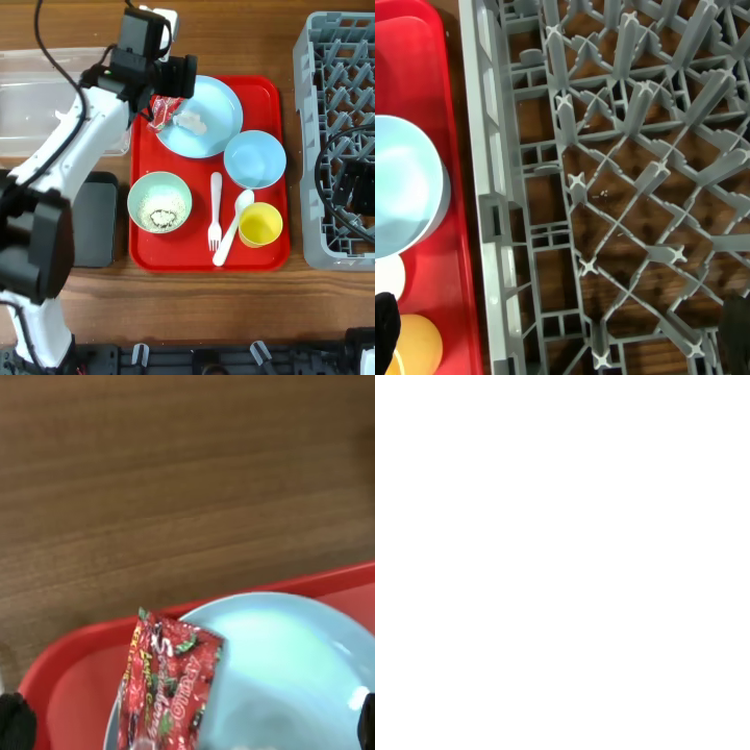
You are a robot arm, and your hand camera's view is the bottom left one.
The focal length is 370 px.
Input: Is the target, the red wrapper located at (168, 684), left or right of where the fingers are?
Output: left
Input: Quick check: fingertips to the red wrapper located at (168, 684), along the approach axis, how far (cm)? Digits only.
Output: 8.3
